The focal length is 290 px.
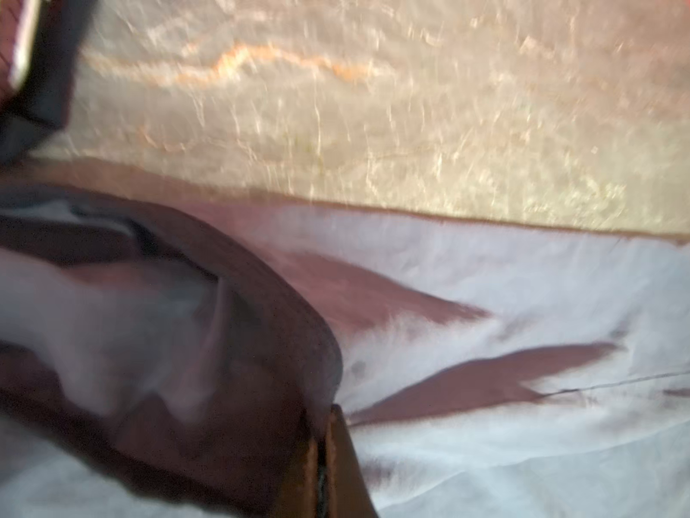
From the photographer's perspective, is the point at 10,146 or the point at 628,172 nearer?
the point at 10,146

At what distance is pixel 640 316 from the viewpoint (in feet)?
0.849

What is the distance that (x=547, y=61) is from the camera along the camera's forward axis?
0.238m

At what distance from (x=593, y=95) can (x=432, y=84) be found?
17.2 cm

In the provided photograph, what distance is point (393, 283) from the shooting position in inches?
6.60

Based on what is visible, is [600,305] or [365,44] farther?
[600,305]

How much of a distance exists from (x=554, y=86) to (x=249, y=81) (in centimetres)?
23.7

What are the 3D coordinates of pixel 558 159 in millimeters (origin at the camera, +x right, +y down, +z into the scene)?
(162, -71, 236)

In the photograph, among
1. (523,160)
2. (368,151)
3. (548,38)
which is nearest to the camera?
(368,151)

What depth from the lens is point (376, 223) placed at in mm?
164

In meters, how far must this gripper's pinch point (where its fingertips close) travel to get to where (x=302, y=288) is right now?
0.062

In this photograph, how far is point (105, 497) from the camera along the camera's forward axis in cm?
10.1

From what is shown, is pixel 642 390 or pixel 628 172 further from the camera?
pixel 628 172

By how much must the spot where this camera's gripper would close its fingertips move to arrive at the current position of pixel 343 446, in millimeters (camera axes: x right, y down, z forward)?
(8, -5, -19)

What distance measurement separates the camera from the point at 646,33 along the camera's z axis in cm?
30.4

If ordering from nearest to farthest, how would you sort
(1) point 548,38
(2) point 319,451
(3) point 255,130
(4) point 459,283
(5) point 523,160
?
(2) point 319,451, (3) point 255,130, (4) point 459,283, (5) point 523,160, (1) point 548,38

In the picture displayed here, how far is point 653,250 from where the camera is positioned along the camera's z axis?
0.278 m

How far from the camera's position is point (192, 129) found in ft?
0.409

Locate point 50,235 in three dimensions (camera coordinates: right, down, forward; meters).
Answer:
(-0.111, -0.008, 0.099)

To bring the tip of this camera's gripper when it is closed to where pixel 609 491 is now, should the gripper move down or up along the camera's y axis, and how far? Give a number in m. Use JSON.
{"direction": "down", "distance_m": 0.103}

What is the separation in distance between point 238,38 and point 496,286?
199 millimetres

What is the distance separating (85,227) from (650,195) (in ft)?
1.400

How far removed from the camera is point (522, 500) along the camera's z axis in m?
0.186

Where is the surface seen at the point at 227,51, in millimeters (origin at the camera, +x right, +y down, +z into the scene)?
(-56, -92, 133)

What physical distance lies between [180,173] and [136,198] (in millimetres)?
20

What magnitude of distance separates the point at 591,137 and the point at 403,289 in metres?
0.219

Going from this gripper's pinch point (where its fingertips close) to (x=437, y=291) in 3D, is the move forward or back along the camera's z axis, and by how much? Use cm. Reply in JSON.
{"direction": "forward", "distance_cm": 8.5}
